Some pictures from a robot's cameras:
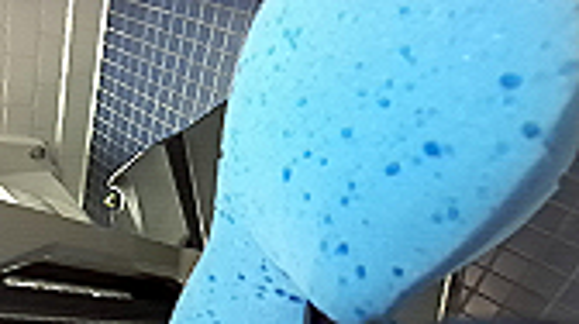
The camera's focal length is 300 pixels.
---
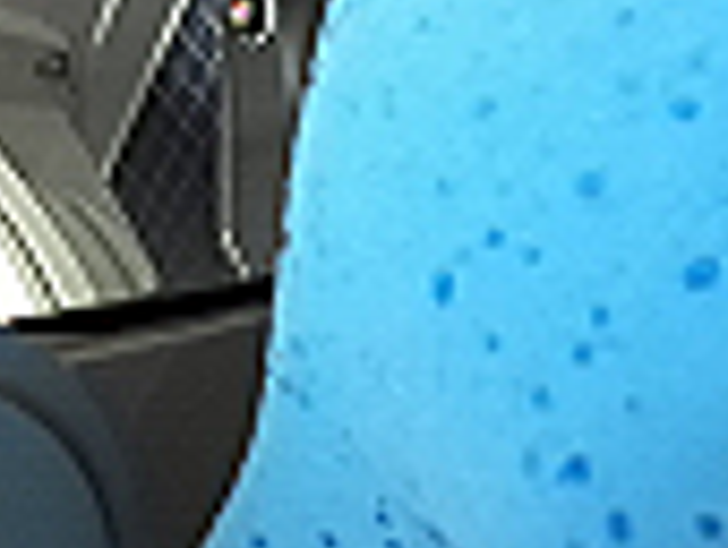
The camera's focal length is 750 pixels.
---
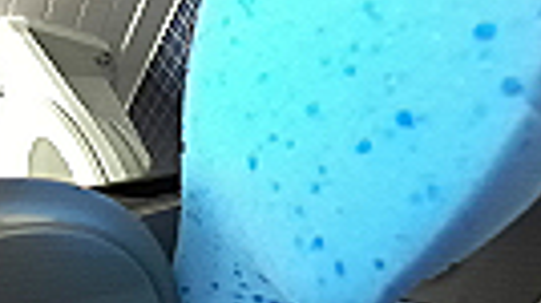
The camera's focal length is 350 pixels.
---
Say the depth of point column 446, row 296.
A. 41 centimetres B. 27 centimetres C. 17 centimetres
A
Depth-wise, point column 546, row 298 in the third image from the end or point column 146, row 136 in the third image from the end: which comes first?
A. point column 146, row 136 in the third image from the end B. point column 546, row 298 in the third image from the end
B
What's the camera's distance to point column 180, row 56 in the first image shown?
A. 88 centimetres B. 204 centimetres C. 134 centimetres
A
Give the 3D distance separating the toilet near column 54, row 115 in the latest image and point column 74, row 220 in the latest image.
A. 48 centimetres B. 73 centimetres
B
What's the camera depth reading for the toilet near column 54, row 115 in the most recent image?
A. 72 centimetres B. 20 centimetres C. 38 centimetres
A
